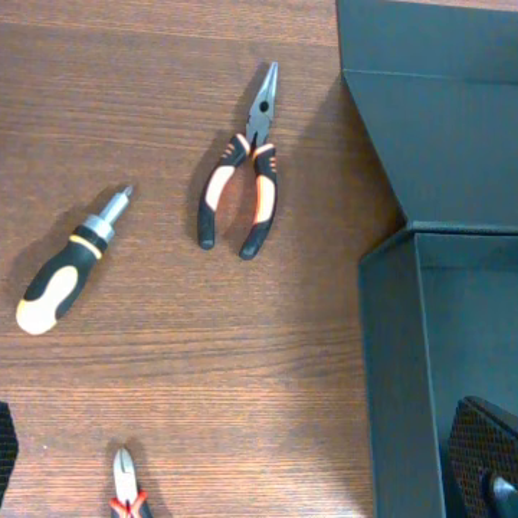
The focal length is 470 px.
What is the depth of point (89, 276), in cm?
32.5
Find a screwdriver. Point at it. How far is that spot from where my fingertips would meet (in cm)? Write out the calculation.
Where the fingertips would meet: pixel (230, 425), depth ≈ 9.5 cm
Screwdriver: pixel (56, 285), depth ≈ 29.1 cm
Forward = object depth - fingertip depth = 29.1 - 9.5 = 19.6 cm
Right of the fingertips ≈ -11.0 cm
Down from the fingertips ≈ -1.8 cm
Distance = √(forward² + right² + down²) = √(19.6² + (-11.0)² + (-1.8)²) = 22.5 cm
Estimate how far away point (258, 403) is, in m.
0.317
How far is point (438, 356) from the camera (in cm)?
34.0
